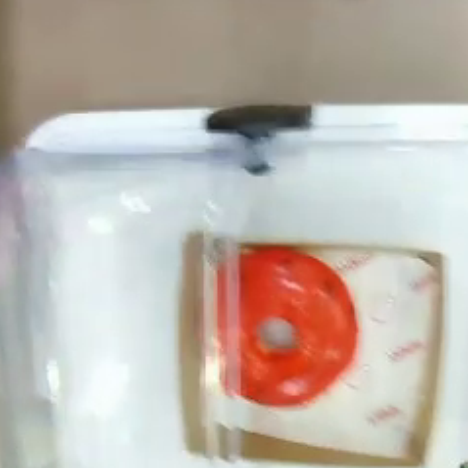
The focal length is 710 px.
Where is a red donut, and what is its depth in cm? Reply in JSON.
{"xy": [294, 337], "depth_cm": 38.8}
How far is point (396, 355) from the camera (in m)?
0.41
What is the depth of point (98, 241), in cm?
43.2
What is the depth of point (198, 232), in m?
0.39
